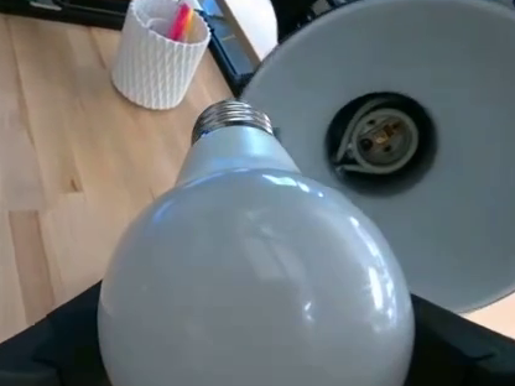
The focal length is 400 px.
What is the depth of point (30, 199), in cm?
45.1
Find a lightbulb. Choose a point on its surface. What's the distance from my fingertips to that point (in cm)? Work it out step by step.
Where the fingertips would meet: pixel (239, 281), depth ≈ 10.9 cm
Lightbulb: pixel (258, 314), depth ≈ 6.1 cm
Ahead = object depth − fingertip depth = 6.1 − 10.9 = -4.8 cm
Right of the fingertips ≈ -0.2 cm
Down from the fingertips ≈ -0.3 cm
Total distance = √(ahead² + right² + down²) = √((-4.8)² + (-0.2)² + (-0.3)²) = 4.8 cm
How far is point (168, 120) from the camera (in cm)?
62.2
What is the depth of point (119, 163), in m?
0.53
